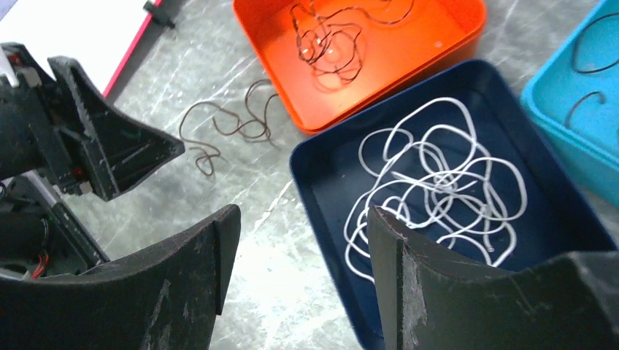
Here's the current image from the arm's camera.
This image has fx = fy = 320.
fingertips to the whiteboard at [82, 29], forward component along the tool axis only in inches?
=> 12.1 inches ahead.
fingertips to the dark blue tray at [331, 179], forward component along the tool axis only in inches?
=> 4.7 inches ahead.
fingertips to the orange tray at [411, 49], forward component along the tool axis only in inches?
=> 8.7 inches ahead.
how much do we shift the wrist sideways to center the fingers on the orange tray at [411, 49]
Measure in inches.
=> Should be 4.0 inches right.
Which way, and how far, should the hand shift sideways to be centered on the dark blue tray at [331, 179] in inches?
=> Maybe 0.9 inches right.
